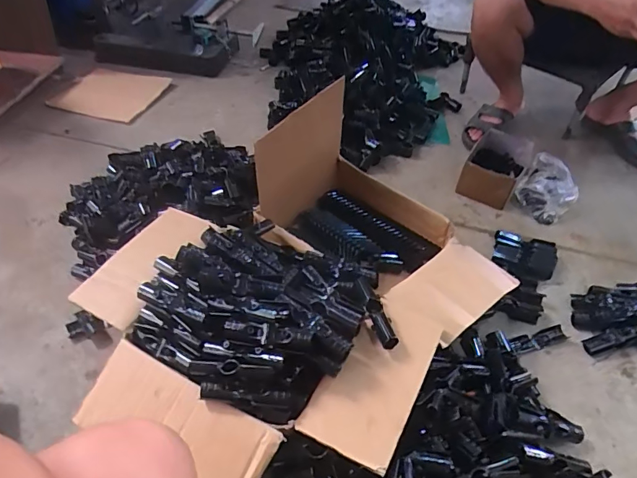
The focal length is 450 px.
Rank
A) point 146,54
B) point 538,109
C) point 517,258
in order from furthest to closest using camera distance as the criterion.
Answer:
1. point 538,109
2. point 146,54
3. point 517,258

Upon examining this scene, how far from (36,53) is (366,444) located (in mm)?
1467

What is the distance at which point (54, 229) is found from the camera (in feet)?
3.47

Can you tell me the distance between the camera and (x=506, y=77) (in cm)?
125.5

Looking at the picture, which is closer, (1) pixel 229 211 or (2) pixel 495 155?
(1) pixel 229 211

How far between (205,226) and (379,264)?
374mm

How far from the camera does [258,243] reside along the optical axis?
80.9cm

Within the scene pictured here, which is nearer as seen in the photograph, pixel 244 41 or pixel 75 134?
pixel 75 134

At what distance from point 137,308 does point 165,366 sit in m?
0.11

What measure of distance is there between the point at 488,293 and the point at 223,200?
1.958ft

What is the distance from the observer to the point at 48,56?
139.6 centimetres

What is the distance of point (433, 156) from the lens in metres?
1.29

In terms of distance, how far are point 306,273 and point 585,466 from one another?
0.52 meters

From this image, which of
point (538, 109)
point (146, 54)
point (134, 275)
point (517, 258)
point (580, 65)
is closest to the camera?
point (134, 275)

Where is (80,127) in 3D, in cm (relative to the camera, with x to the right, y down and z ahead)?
(-67.3, -31.4, 128.2)

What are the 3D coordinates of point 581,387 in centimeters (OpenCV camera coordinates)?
(48.1, 27.1, 82.8)

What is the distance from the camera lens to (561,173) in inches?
48.32

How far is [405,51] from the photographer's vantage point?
1.62 metres

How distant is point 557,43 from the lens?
1168 millimetres

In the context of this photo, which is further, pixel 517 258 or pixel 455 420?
pixel 517 258

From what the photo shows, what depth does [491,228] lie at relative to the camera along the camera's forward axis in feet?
3.67

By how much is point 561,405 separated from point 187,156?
97.4cm

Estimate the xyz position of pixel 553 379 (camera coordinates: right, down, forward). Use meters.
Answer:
(0.434, 0.259, 0.837)
